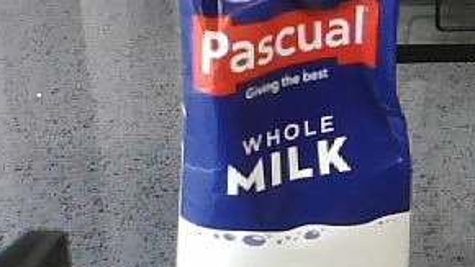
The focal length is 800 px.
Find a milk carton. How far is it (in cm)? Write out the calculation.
Location: (295, 179)
Edge pixels: (184, 148), (407, 146)
Size in pixels = √((407 − 184)² + (148 − 146)²) = 223 px
True size ≈ 6.3 cm
Distance = focal length × true size ÷ size in pixels = 800 × 6.3 ÷ 223 = 22.6 cm
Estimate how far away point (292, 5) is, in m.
0.206
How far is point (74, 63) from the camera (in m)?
0.537
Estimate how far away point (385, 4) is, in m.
0.211
